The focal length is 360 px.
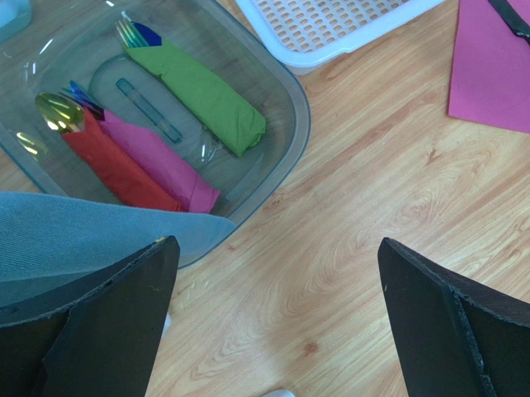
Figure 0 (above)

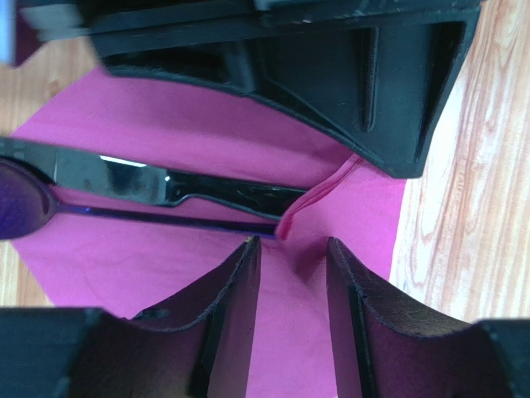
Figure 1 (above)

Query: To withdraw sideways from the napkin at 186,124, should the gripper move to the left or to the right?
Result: right
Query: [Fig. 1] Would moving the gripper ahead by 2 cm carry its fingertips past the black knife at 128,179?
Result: no
